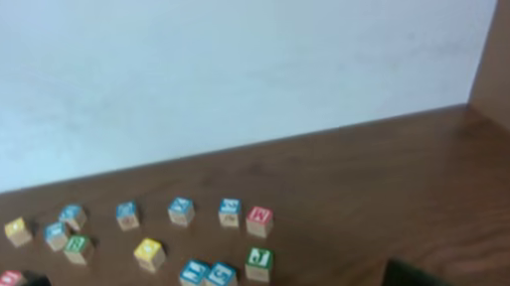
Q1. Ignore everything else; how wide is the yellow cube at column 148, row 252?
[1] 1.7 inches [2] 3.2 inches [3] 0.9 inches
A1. [1] 1.7 inches

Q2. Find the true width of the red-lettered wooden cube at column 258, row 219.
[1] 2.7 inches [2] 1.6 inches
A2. [2] 1.6 inches

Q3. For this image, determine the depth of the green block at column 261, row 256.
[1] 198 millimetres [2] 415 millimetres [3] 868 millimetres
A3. [2] 415 millimetres

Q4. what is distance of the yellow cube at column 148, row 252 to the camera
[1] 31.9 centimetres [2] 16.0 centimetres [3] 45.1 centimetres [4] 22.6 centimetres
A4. [3] 45.1 centimetres

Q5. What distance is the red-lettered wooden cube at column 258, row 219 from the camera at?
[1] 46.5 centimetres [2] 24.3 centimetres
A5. [1] 46.5 centimetres

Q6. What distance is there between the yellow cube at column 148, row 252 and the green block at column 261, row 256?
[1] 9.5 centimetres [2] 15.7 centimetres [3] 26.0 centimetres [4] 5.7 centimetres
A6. [2] 15.7 centimetres

